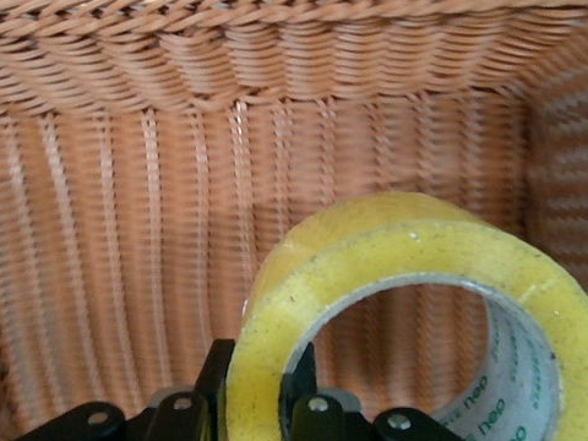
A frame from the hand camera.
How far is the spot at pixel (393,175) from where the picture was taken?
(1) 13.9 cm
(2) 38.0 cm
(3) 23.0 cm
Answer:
(3)
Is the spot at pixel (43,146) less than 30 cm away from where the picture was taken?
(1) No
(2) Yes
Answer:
(2)
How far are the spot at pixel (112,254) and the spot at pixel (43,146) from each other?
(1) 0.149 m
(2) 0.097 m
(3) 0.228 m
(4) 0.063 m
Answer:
(4)
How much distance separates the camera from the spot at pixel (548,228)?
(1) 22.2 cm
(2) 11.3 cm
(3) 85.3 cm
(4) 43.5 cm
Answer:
(1)
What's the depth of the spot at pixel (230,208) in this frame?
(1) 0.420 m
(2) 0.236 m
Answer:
(2)
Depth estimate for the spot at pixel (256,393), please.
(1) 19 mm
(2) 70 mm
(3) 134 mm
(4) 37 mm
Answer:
(3)
